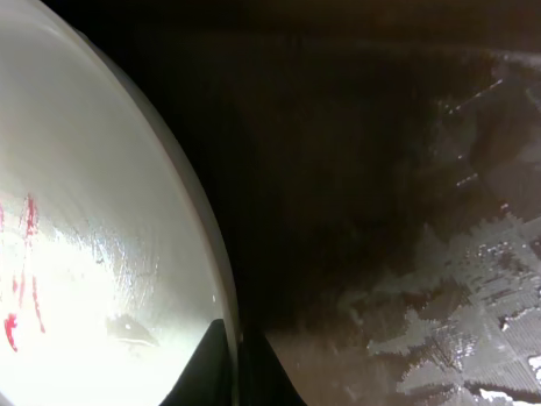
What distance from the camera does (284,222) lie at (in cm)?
9.6

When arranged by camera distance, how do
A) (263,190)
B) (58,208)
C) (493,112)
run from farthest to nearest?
1. (58,208)
2. (263,190)
3. (493,112)

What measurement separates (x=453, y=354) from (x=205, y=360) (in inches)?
2.27

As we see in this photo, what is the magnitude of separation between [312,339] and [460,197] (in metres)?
0.05

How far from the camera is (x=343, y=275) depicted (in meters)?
0.09

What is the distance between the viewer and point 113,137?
0.329 feet

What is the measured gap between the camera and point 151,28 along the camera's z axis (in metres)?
0.09

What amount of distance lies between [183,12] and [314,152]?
47 millimetres

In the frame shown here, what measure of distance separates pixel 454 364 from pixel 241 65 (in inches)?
3.35

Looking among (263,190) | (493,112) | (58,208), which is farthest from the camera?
(58,208)

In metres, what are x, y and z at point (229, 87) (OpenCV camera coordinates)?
(-0.010, -0.028, 0.091)

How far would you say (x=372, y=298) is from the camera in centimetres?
9.3

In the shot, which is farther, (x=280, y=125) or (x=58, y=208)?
(x=58, y=208)

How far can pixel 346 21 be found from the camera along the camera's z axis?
3.11 inches

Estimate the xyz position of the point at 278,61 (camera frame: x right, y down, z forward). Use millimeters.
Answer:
(2, -32, 86)

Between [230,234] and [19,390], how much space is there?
0.13 metres

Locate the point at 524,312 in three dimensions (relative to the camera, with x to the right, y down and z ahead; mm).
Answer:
(52, 23, 83)

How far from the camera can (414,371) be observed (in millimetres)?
95

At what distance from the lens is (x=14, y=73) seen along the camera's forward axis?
107 millimetres

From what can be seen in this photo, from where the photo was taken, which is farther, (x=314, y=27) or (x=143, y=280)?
(x=143, y=280)

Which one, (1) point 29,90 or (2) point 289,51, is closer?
(2) point 289,51

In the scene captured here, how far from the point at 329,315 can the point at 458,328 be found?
2.9 cm

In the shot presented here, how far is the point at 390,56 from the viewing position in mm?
78
